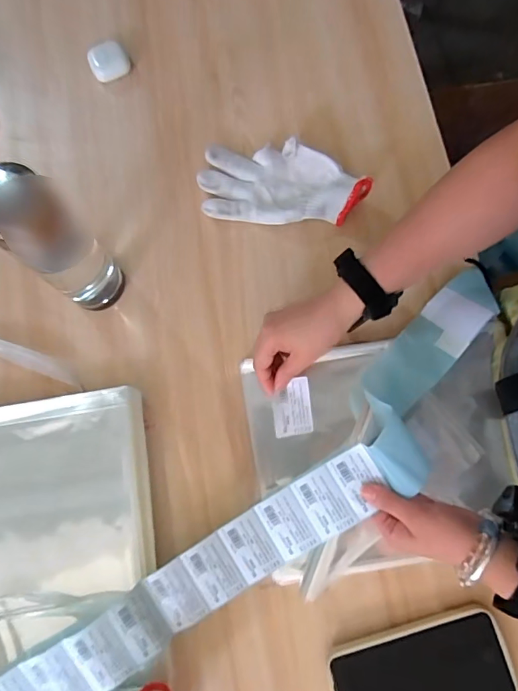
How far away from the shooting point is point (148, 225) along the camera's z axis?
54.3cm

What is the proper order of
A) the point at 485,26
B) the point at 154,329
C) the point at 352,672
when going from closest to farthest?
the point at 352,672, the point at 154,329, the point at 485,26

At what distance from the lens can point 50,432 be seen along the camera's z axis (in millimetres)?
481

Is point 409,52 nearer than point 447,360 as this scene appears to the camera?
No

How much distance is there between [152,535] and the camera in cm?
45.2

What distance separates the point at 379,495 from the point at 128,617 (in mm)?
253

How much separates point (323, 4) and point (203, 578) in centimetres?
69.8

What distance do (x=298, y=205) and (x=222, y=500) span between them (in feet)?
1.095

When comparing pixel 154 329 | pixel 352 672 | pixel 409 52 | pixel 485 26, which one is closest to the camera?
pixel 352 672

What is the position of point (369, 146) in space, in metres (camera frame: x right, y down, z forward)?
(0.132, -0.235, 0.545)

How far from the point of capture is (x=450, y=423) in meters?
0.471

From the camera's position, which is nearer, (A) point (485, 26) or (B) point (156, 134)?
(B) point (156, 134)

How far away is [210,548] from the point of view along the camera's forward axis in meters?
0.435

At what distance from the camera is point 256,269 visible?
0.534 meters

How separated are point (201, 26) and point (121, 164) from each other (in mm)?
235

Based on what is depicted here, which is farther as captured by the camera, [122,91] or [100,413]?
[122,91]

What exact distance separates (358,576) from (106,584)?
0.247 meters

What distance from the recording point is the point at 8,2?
2.123 ft

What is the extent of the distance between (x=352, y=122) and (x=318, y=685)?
61.3 centimetres

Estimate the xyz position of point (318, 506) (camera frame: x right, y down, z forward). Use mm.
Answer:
(56, 152, 428)

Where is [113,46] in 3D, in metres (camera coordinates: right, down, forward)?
(-0.186, -0.384, 0.593)

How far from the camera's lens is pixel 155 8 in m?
0.631

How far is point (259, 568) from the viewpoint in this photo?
0.434 metres
